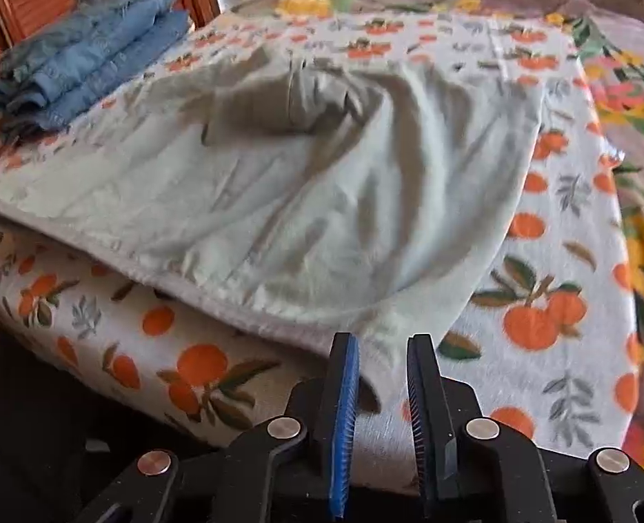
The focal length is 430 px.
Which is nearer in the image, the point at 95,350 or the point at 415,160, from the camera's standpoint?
the point at 95,350

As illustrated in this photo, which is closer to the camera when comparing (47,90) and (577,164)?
(577,164)

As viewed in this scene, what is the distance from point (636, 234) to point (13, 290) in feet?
2.369

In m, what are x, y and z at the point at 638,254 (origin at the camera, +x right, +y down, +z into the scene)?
(0.426, -0.007, 0.483)

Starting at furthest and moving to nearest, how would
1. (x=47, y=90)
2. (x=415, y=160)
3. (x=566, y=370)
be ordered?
(x=47, y=90) > (x=415, y=160) > (x=566, y=370)

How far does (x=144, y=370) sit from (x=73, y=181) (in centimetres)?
24.1

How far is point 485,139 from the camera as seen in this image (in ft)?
0.914

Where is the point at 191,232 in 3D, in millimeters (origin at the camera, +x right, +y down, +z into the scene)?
(-84, -18, 273)

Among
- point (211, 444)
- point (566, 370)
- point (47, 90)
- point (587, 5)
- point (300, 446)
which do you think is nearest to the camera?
point (300, 446)

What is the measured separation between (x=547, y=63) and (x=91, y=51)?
525mm

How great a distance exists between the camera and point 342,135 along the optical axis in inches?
11.77

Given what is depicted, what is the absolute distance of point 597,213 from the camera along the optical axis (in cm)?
21.4

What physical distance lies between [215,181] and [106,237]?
9.0 centimetres

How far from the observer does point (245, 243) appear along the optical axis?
257 millimetres

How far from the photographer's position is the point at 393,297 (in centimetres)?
20.5

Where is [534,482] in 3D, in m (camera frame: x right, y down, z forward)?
(0.034, 0.037, 0.059)

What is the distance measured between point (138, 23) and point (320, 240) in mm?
470

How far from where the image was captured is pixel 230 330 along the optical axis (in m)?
0.219

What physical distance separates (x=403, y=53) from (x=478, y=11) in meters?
0.963

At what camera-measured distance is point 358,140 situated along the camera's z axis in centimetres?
28.9

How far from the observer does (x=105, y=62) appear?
48.3cm

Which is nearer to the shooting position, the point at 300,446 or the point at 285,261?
the point at 300,446

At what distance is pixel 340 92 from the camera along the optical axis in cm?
30.7
